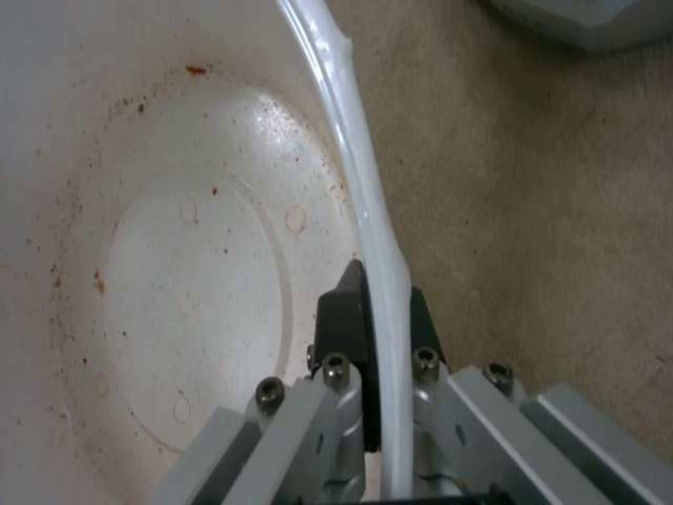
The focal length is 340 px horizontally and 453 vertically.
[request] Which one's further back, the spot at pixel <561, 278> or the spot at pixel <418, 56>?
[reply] The spot at pixel <418, 56>.
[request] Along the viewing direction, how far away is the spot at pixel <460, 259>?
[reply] 0.666 meters.
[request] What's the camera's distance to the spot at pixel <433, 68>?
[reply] 0.676 meters.
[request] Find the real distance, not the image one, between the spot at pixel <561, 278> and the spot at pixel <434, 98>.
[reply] 0.338 meters.
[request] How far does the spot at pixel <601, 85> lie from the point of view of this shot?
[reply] 0.556 meters.
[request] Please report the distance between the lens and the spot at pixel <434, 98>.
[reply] 0.677 meters.
